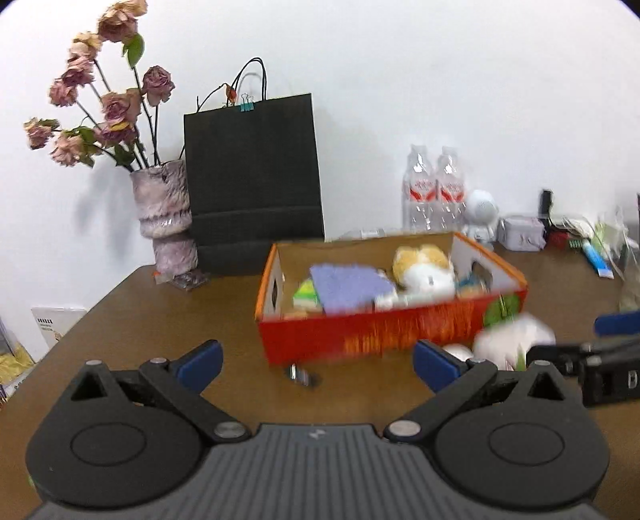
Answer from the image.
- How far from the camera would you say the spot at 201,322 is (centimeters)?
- 41.9 centimeters.
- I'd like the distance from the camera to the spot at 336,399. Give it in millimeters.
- 272 millimeters.
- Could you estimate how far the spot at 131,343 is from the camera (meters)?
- 0.371 meters.
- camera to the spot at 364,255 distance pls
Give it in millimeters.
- 504 millimeters.
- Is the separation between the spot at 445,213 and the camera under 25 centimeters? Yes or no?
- No.
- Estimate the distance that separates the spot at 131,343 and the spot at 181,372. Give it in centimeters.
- 36.4 centimeters.
